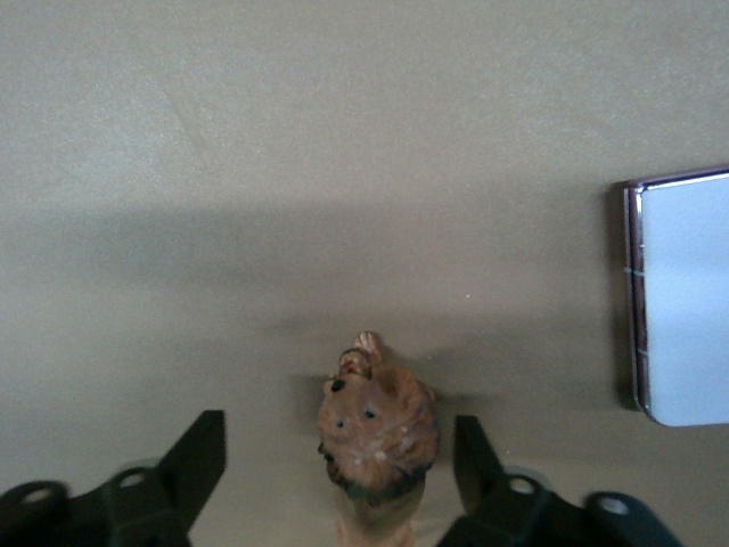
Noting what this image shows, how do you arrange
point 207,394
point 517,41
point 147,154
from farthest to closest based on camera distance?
point 207,394 > point 147,154 > point 517,41

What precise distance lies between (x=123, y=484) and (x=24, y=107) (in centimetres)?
14.9

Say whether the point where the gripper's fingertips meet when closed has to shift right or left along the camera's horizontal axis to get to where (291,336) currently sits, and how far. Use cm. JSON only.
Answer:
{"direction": "left", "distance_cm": 2.0}

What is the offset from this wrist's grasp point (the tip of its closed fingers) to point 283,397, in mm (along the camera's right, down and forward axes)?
(-25, -13, 17)

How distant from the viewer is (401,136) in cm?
15.1

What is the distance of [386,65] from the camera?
5.76 inches

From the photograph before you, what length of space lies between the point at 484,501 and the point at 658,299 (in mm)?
89

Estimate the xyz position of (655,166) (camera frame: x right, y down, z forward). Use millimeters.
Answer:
(94, -36, 143)

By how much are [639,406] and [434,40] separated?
0.480 feet

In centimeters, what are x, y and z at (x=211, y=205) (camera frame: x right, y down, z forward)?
(-5.9, -2.7, 16.6)

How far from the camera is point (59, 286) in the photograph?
0.602ft

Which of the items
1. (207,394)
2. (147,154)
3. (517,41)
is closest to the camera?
(517,41)

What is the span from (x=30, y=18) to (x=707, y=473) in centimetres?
30.0

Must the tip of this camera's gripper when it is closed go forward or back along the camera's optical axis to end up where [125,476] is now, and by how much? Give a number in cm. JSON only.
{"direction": "back", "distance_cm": 5.6}

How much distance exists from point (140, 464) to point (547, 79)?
0.225 meters

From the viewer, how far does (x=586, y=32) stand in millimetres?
137

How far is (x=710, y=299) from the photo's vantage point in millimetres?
139

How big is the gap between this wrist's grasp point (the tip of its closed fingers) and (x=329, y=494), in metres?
0.041

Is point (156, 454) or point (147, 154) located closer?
point (147, 154)

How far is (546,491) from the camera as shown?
0.107 meters

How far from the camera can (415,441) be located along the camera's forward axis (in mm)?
110

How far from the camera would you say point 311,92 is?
5.97 inches

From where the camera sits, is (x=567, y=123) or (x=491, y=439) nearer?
(x=567, y=123)

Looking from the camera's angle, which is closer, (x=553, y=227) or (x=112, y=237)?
(x=553, y=227)

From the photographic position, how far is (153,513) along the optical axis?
0.092 m

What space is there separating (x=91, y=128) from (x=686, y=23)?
0.670 feet

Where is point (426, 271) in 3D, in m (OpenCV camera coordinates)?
(0.021, -0.002, 0.161)
